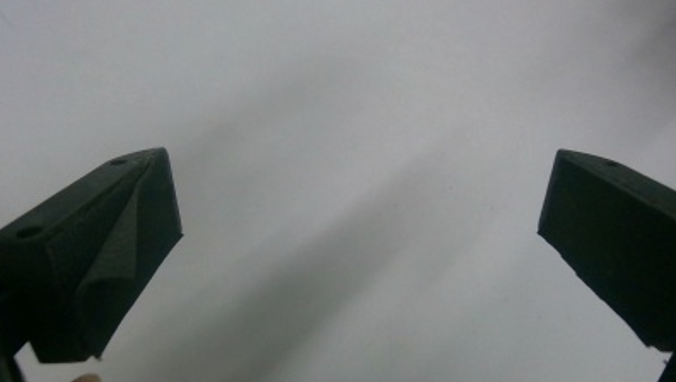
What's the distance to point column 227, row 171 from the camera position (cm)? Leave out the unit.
14.1
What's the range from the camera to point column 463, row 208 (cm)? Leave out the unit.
15.9
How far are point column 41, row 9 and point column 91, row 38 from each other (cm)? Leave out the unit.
2.1
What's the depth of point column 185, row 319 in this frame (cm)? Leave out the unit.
12.5
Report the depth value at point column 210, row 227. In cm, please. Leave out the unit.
13.5
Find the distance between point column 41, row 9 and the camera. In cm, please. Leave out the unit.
14.2
